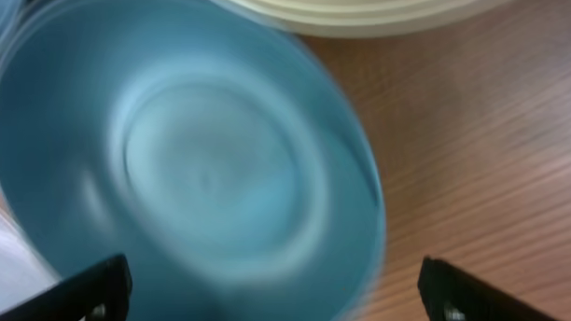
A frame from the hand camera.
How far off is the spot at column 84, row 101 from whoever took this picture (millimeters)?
172 mm.

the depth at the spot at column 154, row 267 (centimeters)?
21 cm.

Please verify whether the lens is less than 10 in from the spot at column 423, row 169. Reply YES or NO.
YES.

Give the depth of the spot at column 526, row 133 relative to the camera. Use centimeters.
14 cm.

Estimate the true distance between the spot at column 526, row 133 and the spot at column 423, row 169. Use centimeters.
5 cm.

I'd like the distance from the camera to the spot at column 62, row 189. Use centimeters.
18 cm.

